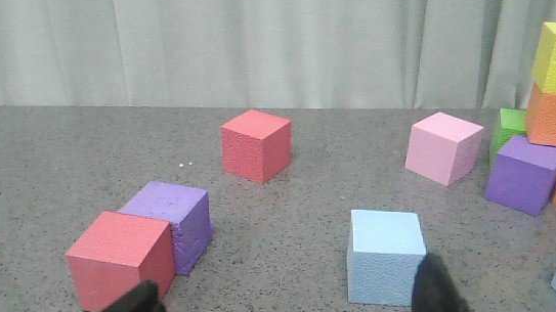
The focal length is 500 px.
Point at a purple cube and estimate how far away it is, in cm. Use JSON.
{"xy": [181, 205], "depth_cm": 45.6}
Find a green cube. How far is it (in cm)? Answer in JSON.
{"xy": [511, 123], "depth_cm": 61.8}
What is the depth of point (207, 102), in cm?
79.1
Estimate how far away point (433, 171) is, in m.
0.61
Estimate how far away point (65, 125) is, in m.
0.72
